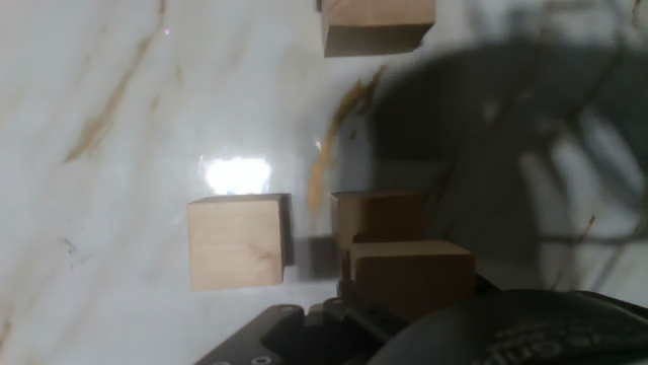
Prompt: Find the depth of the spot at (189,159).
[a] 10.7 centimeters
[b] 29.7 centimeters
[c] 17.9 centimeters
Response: [b]

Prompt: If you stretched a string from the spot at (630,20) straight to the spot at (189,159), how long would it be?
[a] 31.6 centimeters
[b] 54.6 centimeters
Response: [a]

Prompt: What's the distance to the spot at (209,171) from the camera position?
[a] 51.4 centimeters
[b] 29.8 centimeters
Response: [b]

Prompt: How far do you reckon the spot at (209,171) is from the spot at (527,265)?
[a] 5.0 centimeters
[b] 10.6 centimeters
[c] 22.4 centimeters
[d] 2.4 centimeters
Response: [c]

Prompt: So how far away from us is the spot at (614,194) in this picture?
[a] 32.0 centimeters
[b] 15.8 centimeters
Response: [a]

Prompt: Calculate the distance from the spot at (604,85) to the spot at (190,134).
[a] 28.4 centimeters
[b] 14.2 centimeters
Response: [a]

